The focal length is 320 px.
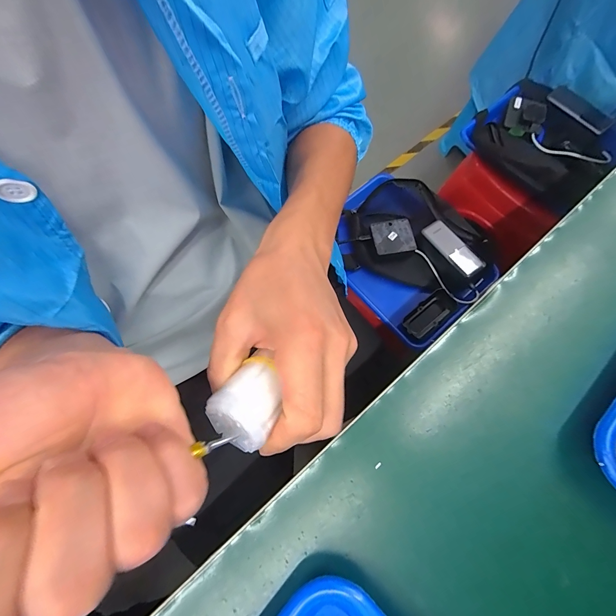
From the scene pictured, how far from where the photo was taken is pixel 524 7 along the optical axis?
845 millimetres

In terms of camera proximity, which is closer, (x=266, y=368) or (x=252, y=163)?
(x=266, y=368)

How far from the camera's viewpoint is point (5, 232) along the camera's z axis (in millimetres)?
200

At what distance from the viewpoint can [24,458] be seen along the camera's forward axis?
0.121 m

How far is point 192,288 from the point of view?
14.17 inches

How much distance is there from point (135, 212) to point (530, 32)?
110.1 cm

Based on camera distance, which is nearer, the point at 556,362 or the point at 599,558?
the point at 599,558

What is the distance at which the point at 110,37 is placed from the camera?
0.179 metres

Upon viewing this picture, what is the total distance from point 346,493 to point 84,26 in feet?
1.035

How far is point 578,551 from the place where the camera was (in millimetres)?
215

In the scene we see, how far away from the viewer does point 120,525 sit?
106 millimetres

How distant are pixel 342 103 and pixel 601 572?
0.416 metres

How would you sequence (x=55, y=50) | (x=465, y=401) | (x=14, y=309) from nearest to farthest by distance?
(x=55, y=50), (x=14, y=309), (x=465, y=401)

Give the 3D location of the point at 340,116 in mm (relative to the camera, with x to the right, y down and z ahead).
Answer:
(33, -192, 324)

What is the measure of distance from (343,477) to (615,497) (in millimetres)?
185

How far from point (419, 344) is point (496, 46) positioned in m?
0.952

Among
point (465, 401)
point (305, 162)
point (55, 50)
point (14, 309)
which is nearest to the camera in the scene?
point (55, 50)

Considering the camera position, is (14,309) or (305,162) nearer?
(14,309)

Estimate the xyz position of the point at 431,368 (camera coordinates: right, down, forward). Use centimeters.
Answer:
(9.9, 4.9, 25.9)

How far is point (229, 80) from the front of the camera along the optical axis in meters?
0.187

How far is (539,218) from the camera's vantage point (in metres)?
0.612

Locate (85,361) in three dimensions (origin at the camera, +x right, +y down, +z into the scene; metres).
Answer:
(-0.104, 0.025, 0.151)

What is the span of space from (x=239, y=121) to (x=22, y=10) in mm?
107
